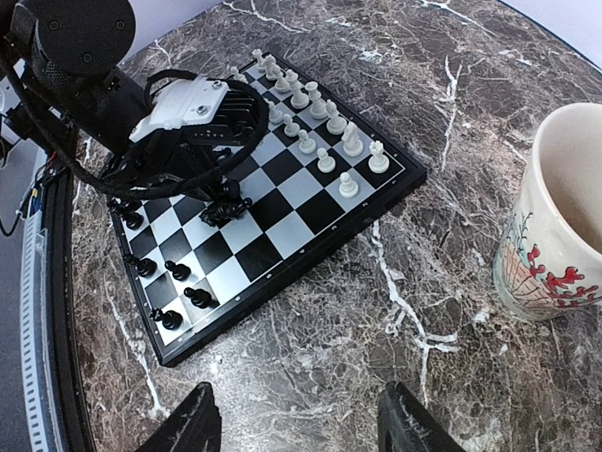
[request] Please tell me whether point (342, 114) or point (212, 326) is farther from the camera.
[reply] Probably point (342, 114).
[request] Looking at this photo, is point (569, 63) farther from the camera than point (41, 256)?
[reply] no
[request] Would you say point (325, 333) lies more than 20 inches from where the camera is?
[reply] no
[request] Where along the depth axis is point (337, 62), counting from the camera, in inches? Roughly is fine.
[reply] It's 15 inches away.
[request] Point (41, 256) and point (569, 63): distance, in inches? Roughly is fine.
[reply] I get 29 inches.
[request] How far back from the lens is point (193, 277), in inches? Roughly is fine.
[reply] Maybe 11 inches.
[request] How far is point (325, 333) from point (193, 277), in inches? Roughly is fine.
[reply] 5 inches or so.
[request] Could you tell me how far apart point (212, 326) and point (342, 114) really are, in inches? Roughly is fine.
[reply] About 9 inches, straight-line.
